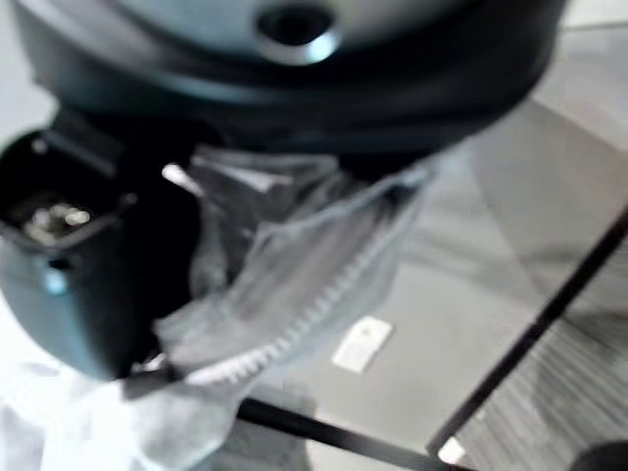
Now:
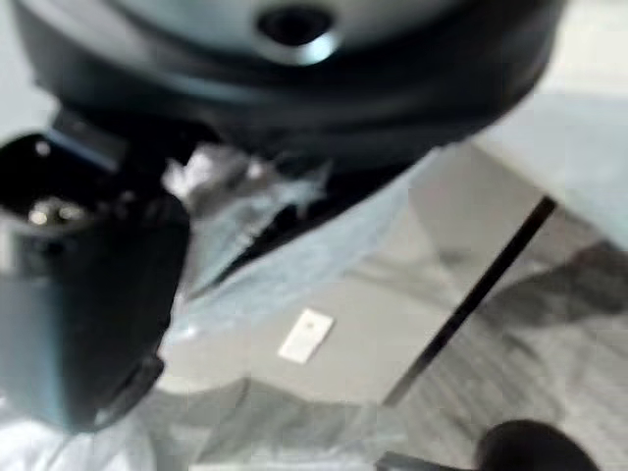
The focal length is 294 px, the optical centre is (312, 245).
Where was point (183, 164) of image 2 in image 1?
on the gripper
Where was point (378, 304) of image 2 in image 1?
[443, 308]
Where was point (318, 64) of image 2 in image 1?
on the gripper
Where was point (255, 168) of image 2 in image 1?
moved
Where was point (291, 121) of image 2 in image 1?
on the gripper
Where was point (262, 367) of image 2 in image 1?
[317, 375]
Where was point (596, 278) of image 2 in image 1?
out of view
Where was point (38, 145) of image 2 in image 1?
on the gripper
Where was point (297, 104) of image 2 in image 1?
on the gripper
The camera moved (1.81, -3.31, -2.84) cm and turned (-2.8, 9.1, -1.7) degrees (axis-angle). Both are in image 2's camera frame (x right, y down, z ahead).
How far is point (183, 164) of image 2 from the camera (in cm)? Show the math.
Same point in image 1: it moves with the camera, so can't triangulate
Estimated depth ≈ 6.9 cm
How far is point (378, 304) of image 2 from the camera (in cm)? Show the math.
Same point in image 1: (443, 308)
Lens distortion: small
Without the rotation = (443, 308) rotated by (2.8, -9.1, 1.7) degrees = (388, 293)
Disparity in y = 293 - 304 = -11 px
Pixels from centre = 293 - 245 = 48 px
Depth = (focal length · move down - pixels from centre · move ahead) / disparity = (294 · (-3.31) - 48 · (-2.84)) / (-11) = (-973.14 - (-136.32)) / (-11) = -836.82 / (-11) = 76.1 cm
